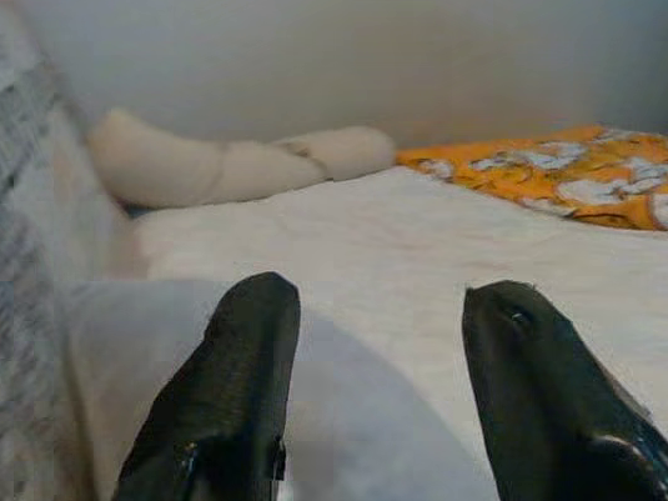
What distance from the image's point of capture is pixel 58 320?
0.983ft

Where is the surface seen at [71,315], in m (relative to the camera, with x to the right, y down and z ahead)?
(-0.165, 0.041, 0.320)

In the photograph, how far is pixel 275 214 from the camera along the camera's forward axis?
0.972 m

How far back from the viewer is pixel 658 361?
1.718 ft

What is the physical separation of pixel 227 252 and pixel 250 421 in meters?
0.773

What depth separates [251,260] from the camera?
78.8 cm

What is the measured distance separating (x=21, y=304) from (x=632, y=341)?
1.907 feet

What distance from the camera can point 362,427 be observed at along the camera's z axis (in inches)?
7.83

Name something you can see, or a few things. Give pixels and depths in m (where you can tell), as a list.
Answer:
- orange patterned blanket (583, 174): 1.151 m
- cream bolster (227, 163)

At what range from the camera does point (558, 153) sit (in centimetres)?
133.6

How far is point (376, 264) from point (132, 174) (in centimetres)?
50.0

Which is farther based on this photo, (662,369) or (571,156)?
(571,156)

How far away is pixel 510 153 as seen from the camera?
1350 mm

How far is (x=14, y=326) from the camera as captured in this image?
0.226 m

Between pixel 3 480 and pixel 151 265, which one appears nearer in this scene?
pixel 3 480

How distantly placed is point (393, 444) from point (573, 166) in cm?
118.4

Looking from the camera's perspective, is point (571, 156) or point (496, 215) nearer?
point (496, 215)

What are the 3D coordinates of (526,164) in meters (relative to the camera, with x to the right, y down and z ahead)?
(0.467, -0.209, 1.236)
